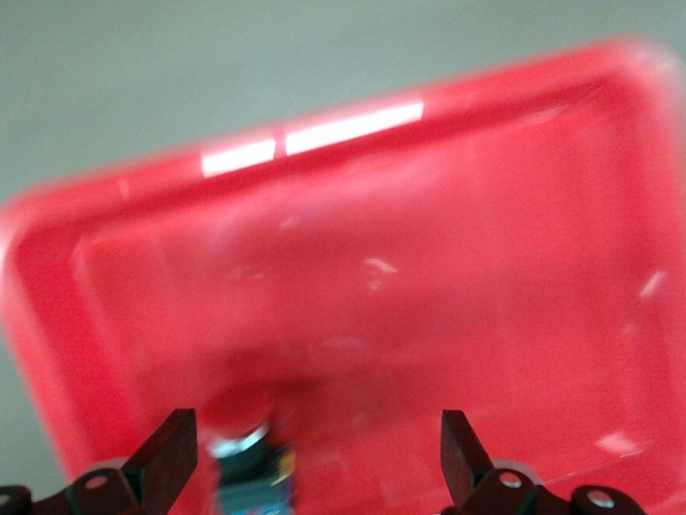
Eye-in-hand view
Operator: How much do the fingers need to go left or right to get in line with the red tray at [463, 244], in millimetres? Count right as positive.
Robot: 74
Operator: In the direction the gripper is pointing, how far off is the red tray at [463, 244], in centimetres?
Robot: 6.9
